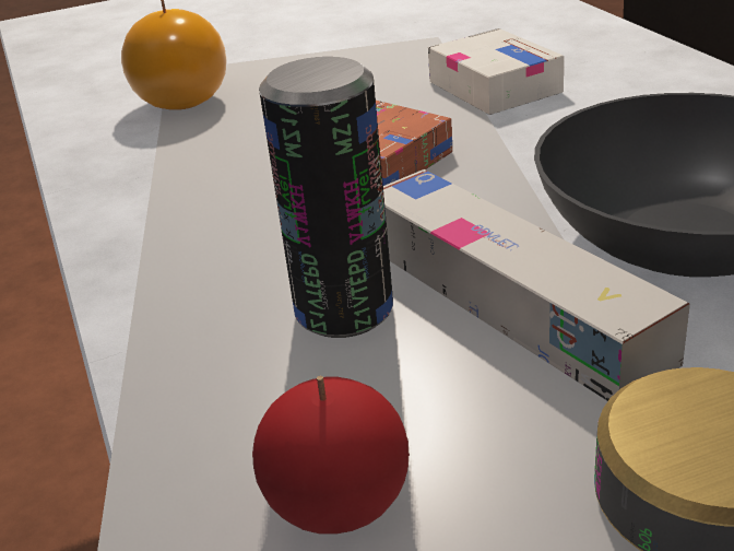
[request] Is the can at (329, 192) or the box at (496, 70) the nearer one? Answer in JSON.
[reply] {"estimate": "can"}
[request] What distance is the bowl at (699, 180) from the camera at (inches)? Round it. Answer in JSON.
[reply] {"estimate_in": 22}
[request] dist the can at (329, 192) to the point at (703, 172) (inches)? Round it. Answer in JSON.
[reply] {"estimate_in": 10}
